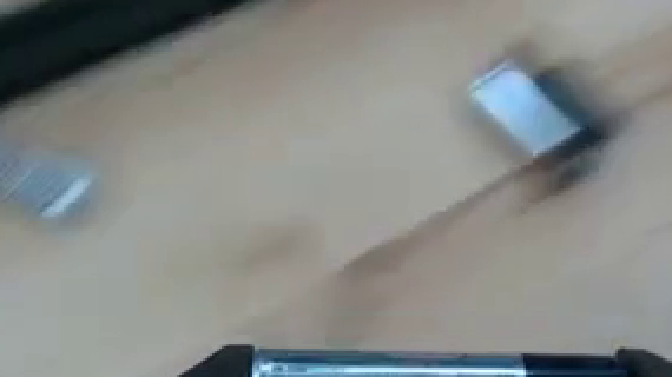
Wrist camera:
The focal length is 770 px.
The camera sees the surface at (x=38, y=368) at a depth of 8.5 inches.
The estimated depth of the surface at (x=446, y=36) from the camera is 10.9 inches.
Taking depth into account, the surface at (x=246, y=168) and the surface at (x=550, y=71) are 4.4 inches apart.
Between the surface at (x=550, y=71) and the surface at (x=194, y=276), the one that lies farther from the camera is the surface at (x=550, y=71).
The estimated distance from the surface at (x=463, y=267) to the surface at (x=616, y=116) is 3.4 inches.
Measured from the camera, the surface at (x=463, y=267) is 9.7 inches away.
The surface at (x=246, y=168) is at a depth of 9.7 inches.
